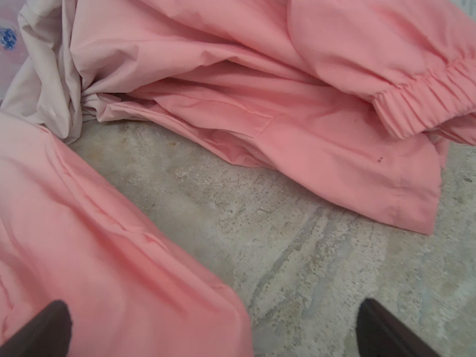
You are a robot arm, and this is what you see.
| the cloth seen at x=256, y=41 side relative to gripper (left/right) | right |
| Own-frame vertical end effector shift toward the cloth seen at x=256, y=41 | up |
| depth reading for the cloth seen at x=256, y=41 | 21.3 cm |
